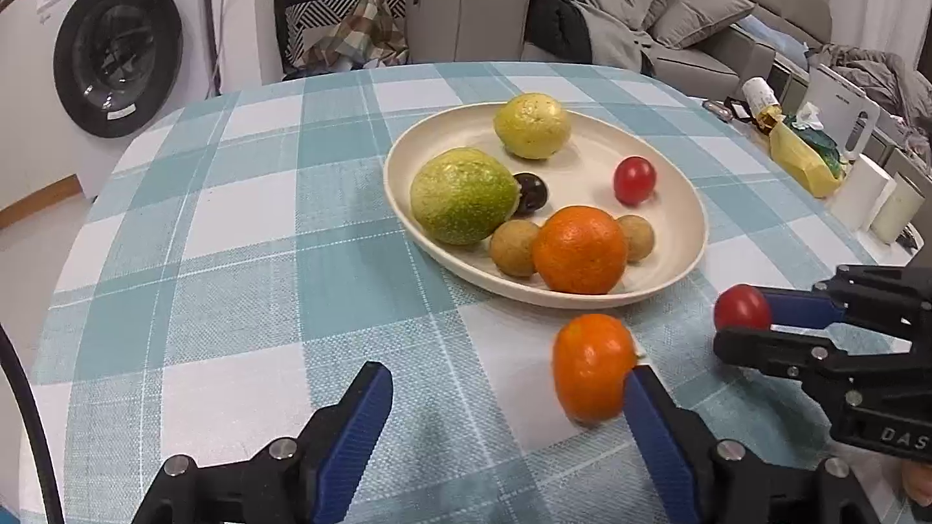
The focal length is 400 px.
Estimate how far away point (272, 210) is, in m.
0.214
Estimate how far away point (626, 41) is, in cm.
99.4
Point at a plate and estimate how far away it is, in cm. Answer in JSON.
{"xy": [576, 174], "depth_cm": 27.6}
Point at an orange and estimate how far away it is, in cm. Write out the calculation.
Pixel: (580, 248)
Endpoints: (532, 250), (626, 250)
Span in the image = 626 - 532 = 94 px
True span ≈ 3.9 cm
Distance = focal length · true span / span in the image = 400 · 3.9 / 94 = 16.6 cm
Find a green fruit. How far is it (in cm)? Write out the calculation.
Pixel: (461, 195)
Endpoints: (432, 159), (492, 231)
Span in the image = √((492 - 432)² + (231 - 159)²) = 94 px
True span ≈ 4.5 cm
Distance = focal length · true span / span in the image = 400 · 4.5 / 94 = 19.1 cm
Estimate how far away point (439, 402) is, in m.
0.151
